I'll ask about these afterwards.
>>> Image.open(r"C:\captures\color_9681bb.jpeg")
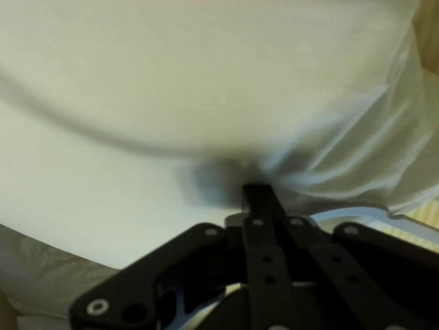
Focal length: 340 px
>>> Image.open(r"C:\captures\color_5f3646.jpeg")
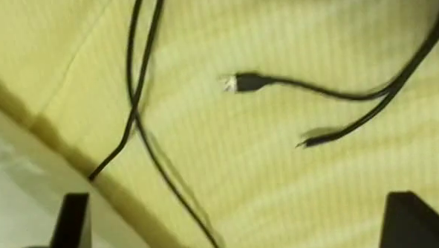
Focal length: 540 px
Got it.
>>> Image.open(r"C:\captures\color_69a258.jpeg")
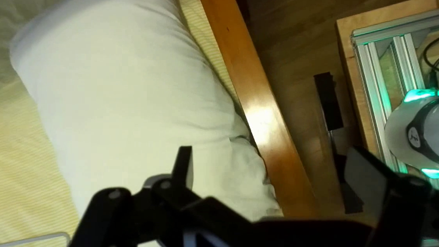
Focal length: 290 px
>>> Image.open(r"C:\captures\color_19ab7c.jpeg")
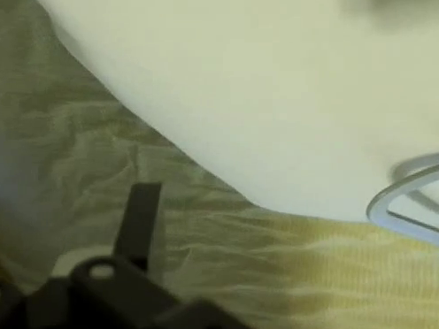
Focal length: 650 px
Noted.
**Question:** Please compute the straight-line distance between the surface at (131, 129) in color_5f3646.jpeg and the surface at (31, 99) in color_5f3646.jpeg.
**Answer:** 3.8 inches

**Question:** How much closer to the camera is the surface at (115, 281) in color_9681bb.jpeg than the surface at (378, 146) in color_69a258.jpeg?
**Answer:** 21.3 inches

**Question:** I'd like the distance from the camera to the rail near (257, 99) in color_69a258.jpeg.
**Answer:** 21.3 inches

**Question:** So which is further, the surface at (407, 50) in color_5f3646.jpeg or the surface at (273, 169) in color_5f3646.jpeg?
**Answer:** the surface at (273, 169) in color_5f3646.jpeg

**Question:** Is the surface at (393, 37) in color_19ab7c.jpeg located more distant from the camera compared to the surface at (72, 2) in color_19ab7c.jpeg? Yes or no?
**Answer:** no

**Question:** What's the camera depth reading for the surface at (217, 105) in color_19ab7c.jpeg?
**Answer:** 13.7 inches

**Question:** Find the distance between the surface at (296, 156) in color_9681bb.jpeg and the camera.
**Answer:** 6.1 inches

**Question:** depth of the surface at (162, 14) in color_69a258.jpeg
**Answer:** 23.9 inches

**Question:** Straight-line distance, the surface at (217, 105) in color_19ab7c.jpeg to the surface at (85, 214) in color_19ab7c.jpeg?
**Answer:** 33.7 inches

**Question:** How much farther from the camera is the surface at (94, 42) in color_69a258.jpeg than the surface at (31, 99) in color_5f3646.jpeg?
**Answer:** 3.8 inches

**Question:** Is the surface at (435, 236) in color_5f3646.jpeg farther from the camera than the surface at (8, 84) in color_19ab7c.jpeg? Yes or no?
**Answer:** no

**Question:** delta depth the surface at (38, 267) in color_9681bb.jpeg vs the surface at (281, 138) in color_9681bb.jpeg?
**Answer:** 30.0 inches

